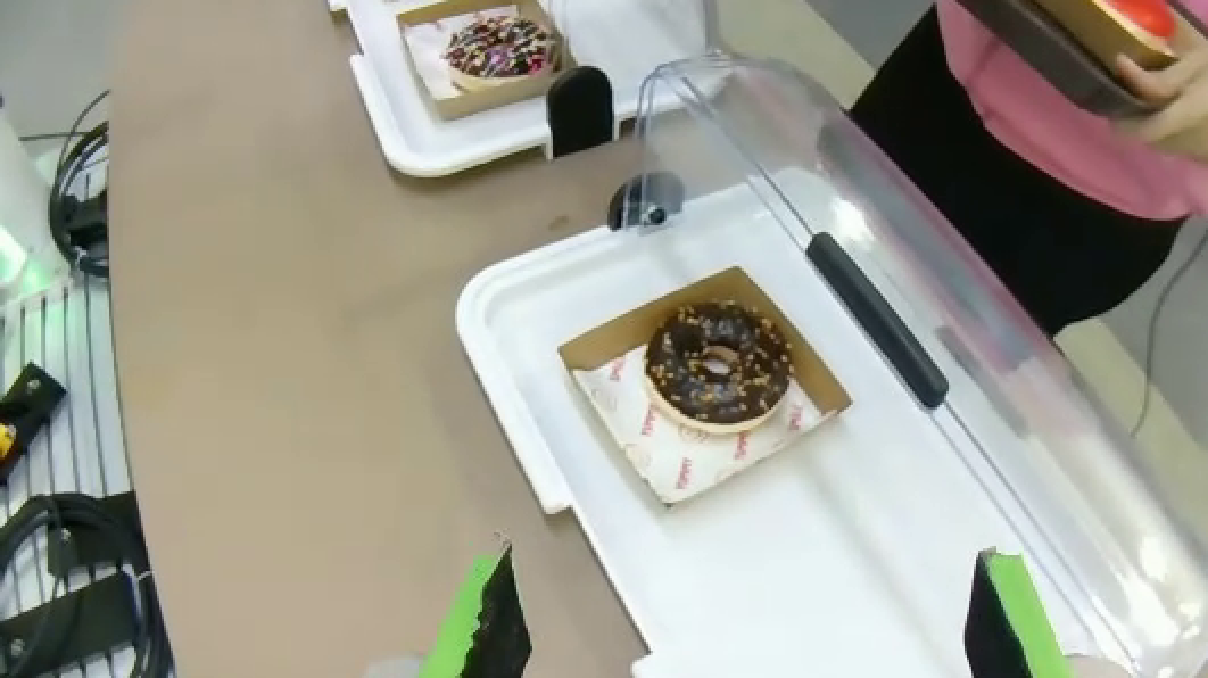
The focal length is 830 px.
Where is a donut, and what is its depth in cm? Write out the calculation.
Position in the image: (720, 362)
Opposite edges: (648, 343), (786, 389)
Span in the image = sqrt((786 - 648)^2 + (389 - 343)^2) = 145 px
True span: about 9.3 cm
Distance = focal length * true span / span in the image = 830 * 9.3 / 145 = 53.2 cm
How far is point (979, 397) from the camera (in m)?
0.340
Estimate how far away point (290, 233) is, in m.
0.570
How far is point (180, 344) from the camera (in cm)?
50.5
